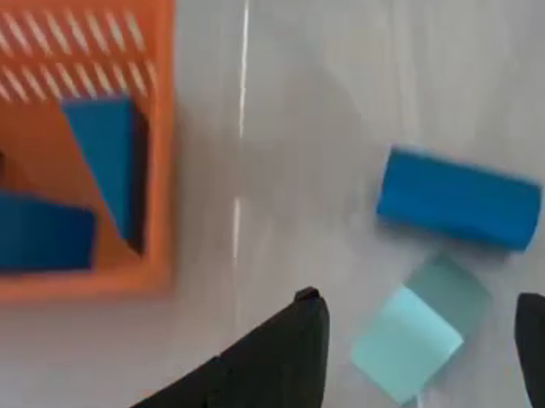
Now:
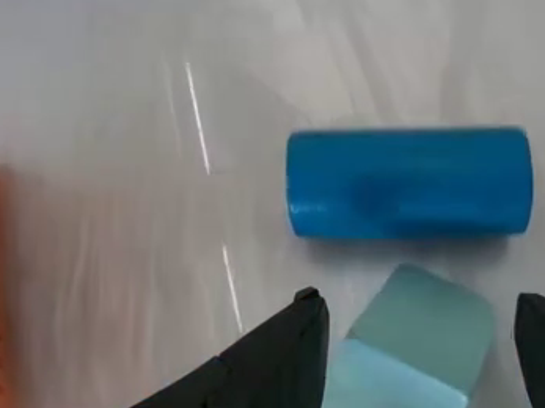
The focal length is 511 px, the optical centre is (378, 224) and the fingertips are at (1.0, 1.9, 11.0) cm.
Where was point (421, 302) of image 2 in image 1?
[446, 278]
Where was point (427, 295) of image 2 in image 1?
[451, 275]
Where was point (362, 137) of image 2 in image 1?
[437, 165]
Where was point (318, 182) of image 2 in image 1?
[402, 185]
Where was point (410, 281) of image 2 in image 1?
[440, 264]
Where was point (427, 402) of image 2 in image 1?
[438, 336]
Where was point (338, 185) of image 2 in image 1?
[415, 191]
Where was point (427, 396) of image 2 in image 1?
[439, 332]
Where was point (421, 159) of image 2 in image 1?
[471, 188]
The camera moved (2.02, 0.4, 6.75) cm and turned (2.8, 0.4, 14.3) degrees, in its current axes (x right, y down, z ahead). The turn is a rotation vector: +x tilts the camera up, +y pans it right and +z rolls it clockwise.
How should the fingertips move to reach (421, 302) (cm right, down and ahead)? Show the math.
Match in image 1: (446, 278)
Lens distortion: small
Corrected for the turn = (446, 278) rotated by (-2.8, -0.4, -14.3) degrees = (457, 285)
Disparity in x = 457 - 421 = 36 px
Pixels from centre = 457 - 378 = 79 px
Depth = (focal length · move right - pixels from centre · move ahead) / disparity = (511 · 2.02 - 79 · 6.75) / 36 = (1032.22 - 533.25) / 36 = 498.97 / 36 = 13.9 cm
Right of the camera = (x - centre x) · depth / focal length = (421 - 378) · 13.9 / 511 = 1.2 cm
Down from the camera = (y - centre y) · depth / focal length = (302 - 224) · 13.9 / 511 = 2.1 cm
Offset = (right, down, depth) - fingertips = (1.2, 2.1, 13.9) - (1.0, 1.9, 11.0) = (0.2, 0.2, 2.9) cm
If I closed now, would that point be between the fingertips? no
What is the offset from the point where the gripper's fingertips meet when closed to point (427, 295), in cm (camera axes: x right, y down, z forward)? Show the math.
Match in image 1: (451, 275)
Lens distortion: small
Corrected for the turn = (451, 275) rotated by (-2.8, -0.4, -14.3) degrees = (461, 281)
Disparity in x = 461 - 427 = 34 px
Pixels from centre = 461 - 378 = 83 px
Depth = (focal length · move right - pixels from centre · move ahead) / disparity = (511 · 2.02 - 83 · 6.75) / 34 = (1032.22 - 560.25) / 34 = 471.97 / 34 = 13.9 cm
Right of the camera = (x - centre x) · depth / focal length = (427 - 378) · 13.9 / 511 = 1.3 cm
Down from the camera = (y - centre y) · depth / focal length = (295 - 224) · 13.9 / 511 = 1.9 cm
Offset = (right, down, depth) - fingertips = (1.3, 1.9, 13.9) - (1.0, 1.9, 11.0) = (0.3, 0.0, 2.9) cm
If I closed now, would that point be between the fingertips? no
